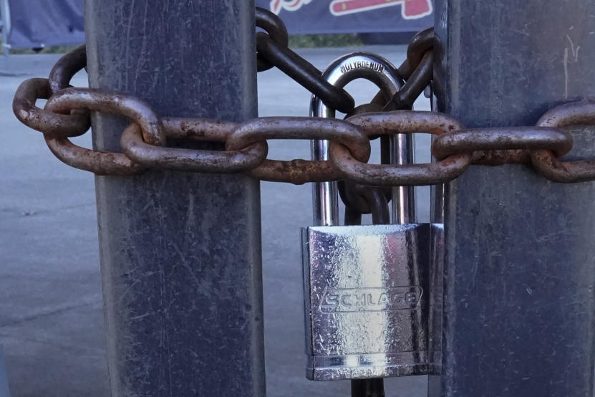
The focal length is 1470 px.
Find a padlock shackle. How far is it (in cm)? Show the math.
Location: (397, 145)
Opposite edges: (337, 224), (360, 52)
Size in pixels = sqrt((360 - 337)**2 + (224 - 52)**2) = 174 px
Actual size ~ 7.2 cm
Distance = focal length * actual size / size in pixels = 1470 * 7.2 / 174 = 60.8 cm
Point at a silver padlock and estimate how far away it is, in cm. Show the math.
Location: (367, 269)
Opposite edges: (364, 54), (370, 375)
Size in pixels = sqrt((370 - 364)**2 + (375 - 54)**2) = 321 px
Actual size ~ 12.3 cm
Distance = focal length * actual size / size in pixels = 1470 * 12.3 / 321 = 56.3 cm
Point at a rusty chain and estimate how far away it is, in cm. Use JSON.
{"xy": [344, 134], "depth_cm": 48.7}
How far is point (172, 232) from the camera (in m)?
0.50
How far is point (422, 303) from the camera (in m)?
0.56
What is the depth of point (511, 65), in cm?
49.8
